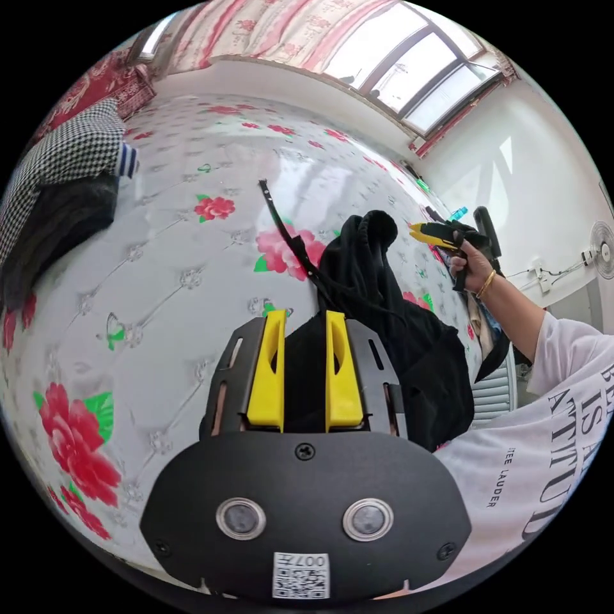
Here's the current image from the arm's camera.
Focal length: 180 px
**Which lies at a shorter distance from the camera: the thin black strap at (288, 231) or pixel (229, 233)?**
Pixel (229, 233).

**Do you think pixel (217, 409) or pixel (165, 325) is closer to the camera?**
Pixel (217, 409).

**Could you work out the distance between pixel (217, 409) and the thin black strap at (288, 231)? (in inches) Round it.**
15 in.

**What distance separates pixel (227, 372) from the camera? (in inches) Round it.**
3 in.

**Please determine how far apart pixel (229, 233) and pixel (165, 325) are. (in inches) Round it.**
8 in.

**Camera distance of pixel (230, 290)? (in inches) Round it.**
10 in.

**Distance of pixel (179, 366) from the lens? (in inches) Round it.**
8 in.

